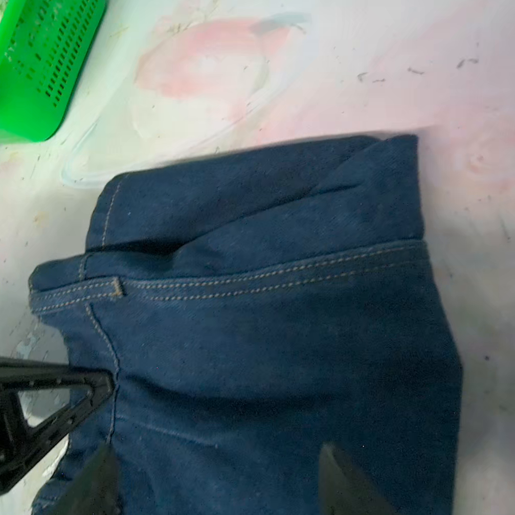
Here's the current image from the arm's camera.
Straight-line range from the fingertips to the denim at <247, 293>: 3.6 inches.
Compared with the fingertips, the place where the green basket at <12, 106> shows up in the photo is higher.
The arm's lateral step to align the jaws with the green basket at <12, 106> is 8.1 inches left.
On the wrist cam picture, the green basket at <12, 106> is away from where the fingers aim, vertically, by 2.4 inches up.
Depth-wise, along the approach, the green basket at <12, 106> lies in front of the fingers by 12.5 inches.
